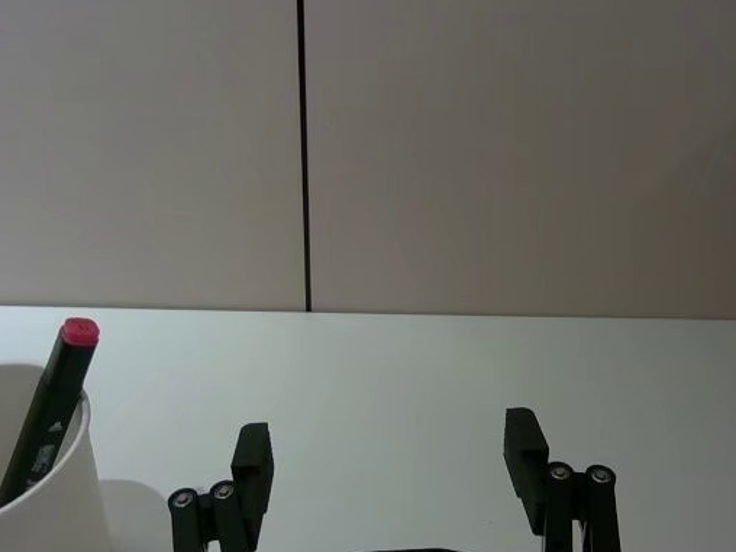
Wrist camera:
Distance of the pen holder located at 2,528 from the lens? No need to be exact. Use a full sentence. Seen from the camera, the pen holder located at 2,528 lies at a depth of 214 mm.
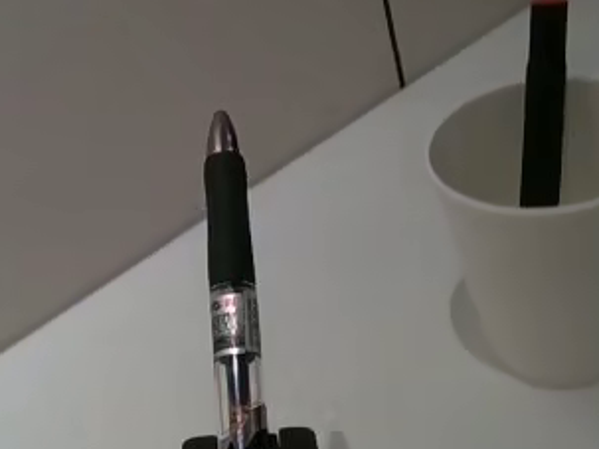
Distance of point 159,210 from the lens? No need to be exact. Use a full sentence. Seen from the camera, point 159,210 lies at a depth of 490 mm.
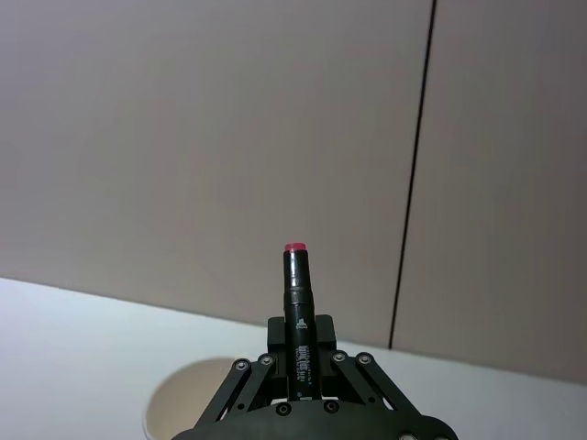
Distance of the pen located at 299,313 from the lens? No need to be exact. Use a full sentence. Seen from the camera, the pen located at 299,313 lies at a depth of 152 mm.
